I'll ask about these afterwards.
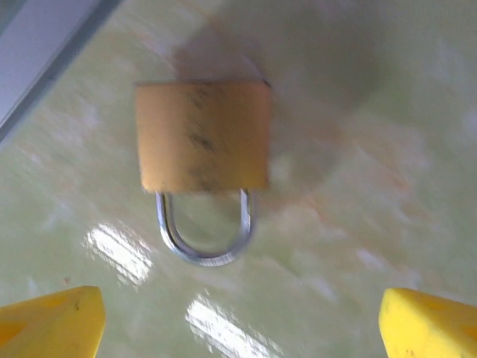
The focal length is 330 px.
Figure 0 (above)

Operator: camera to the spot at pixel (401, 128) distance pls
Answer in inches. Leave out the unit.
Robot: 5.3
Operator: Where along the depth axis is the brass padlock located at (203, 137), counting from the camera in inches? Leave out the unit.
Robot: 4.5
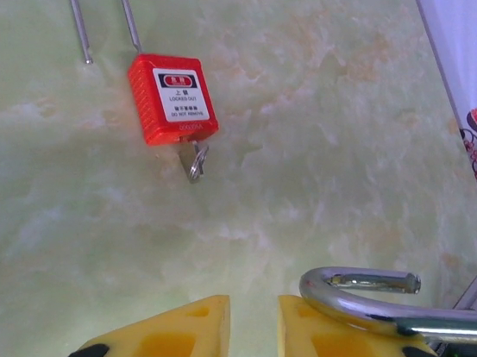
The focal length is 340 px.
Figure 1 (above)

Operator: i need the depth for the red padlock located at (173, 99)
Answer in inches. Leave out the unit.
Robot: 7.2
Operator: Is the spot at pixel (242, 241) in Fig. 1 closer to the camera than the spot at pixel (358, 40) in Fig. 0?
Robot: no
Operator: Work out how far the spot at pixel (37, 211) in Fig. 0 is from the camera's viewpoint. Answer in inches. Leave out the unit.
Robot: 5.4
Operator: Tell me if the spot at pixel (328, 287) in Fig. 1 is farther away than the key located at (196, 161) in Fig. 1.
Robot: no
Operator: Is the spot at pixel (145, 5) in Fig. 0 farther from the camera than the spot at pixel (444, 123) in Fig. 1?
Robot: no
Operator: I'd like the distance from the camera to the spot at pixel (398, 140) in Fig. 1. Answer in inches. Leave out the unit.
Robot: 14.7
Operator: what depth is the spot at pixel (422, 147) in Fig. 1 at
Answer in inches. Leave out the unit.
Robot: 16.0
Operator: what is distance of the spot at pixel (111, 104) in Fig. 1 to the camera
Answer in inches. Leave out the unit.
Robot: 7.3
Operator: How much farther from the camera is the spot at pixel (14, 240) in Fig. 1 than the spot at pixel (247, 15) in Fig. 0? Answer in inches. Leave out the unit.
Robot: 0.9
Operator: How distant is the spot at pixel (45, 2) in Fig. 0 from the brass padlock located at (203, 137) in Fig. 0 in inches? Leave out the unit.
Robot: 3.5
